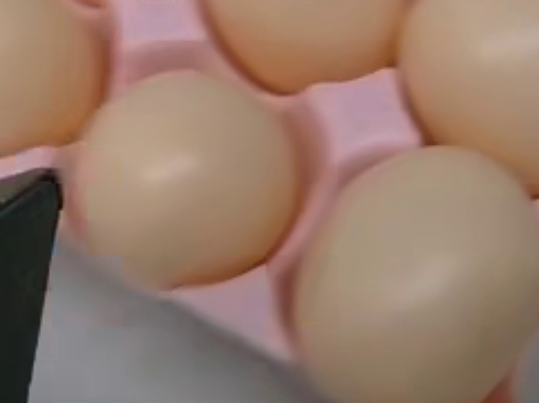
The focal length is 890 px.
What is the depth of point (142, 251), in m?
0.140
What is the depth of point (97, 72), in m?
0.165
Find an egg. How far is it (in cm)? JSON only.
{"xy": [423, 280], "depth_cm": 12.7}
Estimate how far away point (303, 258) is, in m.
0.149
